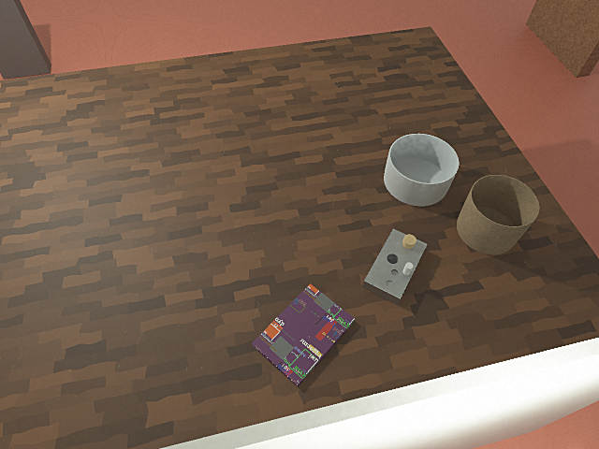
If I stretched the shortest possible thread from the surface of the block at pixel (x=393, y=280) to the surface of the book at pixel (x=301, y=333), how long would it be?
About 7.3 cm

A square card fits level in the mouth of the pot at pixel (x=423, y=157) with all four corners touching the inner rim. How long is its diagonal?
About 15.6 cm

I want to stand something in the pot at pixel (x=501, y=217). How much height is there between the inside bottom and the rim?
About 10.8 cm

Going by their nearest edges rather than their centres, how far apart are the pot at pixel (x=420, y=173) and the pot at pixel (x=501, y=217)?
About 5.2 cm

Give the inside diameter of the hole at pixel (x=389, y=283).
About 1.6 cm

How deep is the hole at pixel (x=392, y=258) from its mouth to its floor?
About 2.2 cm

